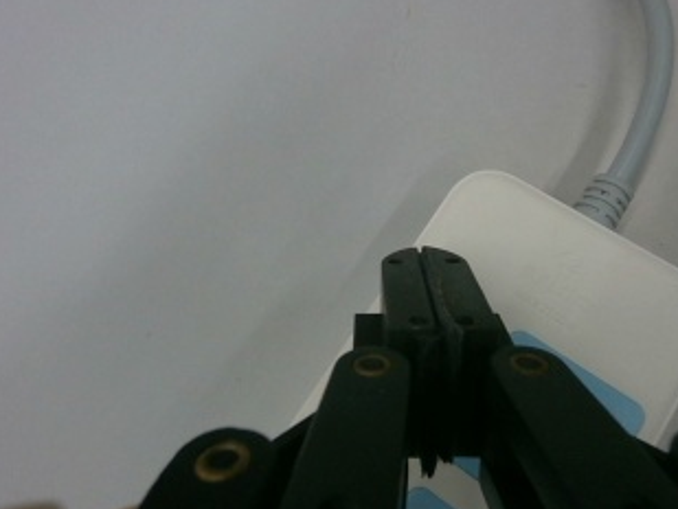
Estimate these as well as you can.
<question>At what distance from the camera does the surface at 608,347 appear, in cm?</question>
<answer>10.8 cm</answer>
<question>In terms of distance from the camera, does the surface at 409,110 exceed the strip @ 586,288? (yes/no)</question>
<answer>Yes</answer>
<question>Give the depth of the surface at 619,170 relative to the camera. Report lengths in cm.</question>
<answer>12.9 cm</answer>
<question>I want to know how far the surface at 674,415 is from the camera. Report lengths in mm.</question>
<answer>125 mm</answer>
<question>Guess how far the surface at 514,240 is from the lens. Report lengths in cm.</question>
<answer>11.8 cm</answer>
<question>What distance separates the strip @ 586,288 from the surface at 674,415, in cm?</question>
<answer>5.1 cm</answer>
